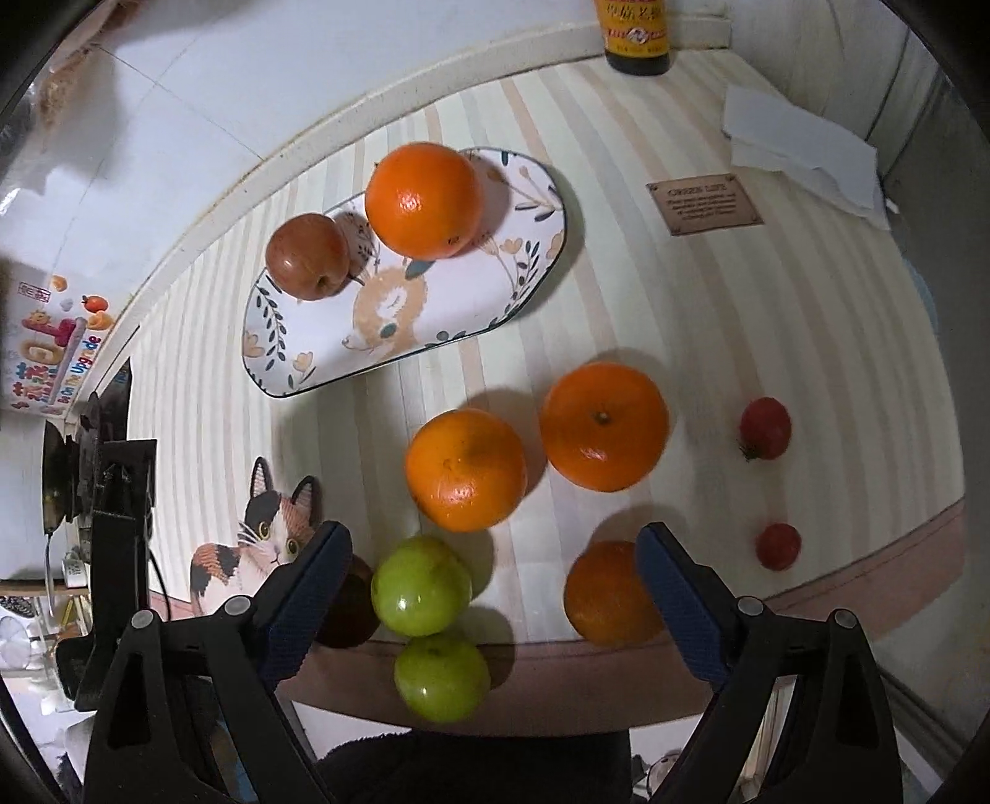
In this photo, the way the large orange at pixel <603, 417> must go, left or right, to reach the floral plate at pixel <396, 308> is left.
As the camera sees it, getting the small brown label at pixel <692, 205> to the brown fruit at pixel <307, 258> takes a move of 0.263 m to the left, 0.033 m down and 0.024 m forward.
In image terms, the vertical direction the brown fruit at pixel <307, 258> must move to reach the large orange at pixel <603, 417> is down.
the depth move for the large orange at pixel <603, 417> to reach the floral plate at pixel <396, 308>, relative to the camera, is farther
